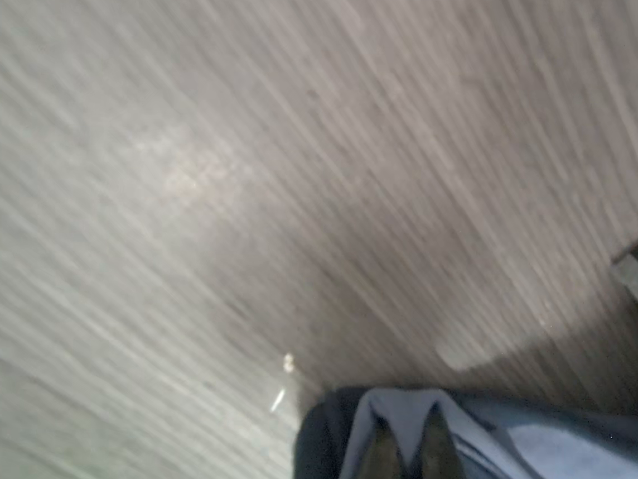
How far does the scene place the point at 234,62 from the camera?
0.067m

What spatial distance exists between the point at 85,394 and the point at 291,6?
0.088 metres

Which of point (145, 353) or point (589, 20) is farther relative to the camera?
point (145, 353)

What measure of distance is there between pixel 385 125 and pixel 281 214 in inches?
1.02

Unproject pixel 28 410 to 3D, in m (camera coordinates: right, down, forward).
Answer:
(-0.061, 0.034, 0.099)

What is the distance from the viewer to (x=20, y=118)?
2.91 inches

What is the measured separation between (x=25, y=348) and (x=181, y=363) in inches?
1.17

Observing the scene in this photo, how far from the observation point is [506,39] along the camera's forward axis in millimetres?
61

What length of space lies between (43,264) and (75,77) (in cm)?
3.5

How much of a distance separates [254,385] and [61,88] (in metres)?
0.066

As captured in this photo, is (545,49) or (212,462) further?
(212,462)

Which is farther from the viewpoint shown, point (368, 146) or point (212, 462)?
point (212, 462)

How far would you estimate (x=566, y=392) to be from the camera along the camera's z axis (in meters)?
0.091

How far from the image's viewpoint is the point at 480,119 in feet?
0.218

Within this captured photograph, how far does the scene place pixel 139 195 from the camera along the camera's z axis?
7.8 centimetres

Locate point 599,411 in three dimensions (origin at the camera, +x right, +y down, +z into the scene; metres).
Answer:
(0.078, 0.045, 0.093)

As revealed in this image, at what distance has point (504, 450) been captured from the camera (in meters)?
0.091

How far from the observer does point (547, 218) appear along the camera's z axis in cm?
7.3

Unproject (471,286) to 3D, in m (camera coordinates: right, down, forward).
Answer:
(0.035, 0.010, 0.080)

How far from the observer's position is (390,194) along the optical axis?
0.241ft

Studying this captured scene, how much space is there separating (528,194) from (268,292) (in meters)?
0.059
